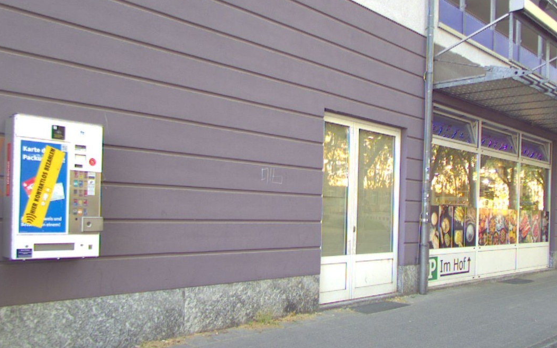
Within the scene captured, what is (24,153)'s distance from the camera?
377 centimetres

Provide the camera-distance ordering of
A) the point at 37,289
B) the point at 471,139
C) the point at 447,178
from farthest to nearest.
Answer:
1. the point at 447,178
2. the point at 471,139
3. the point at 37,289

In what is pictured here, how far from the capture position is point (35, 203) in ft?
12.4

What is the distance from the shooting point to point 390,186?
7.96 metres

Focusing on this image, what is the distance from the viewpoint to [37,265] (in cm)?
405

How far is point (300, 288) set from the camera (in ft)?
20.5

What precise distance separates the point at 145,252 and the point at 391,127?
446 centimetres

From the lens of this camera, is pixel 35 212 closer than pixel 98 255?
Yes

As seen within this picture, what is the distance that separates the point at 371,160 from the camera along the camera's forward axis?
760 centimetres

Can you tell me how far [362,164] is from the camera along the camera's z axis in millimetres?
7477

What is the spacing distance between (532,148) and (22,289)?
36.6 ft

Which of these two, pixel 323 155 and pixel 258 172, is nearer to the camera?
pixel 258 172

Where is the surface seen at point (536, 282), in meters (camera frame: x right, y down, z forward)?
(4.86, 1.97, 9.96)

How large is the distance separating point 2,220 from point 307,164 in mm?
3513

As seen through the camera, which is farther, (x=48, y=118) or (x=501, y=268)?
(x=501, y=268)

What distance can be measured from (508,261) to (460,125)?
2.86 metres

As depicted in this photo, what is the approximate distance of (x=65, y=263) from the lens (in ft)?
13.8

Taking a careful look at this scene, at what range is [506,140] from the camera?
12542mm

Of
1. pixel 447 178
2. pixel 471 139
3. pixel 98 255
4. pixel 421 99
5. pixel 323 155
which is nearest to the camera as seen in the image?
pixel 98 255

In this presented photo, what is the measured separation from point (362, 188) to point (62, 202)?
4498 millimetres

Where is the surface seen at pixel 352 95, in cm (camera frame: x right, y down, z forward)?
(96, -97, 701)

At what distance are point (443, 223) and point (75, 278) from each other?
21.1 ft

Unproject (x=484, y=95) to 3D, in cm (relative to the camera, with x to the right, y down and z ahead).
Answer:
(352, -128, 924)
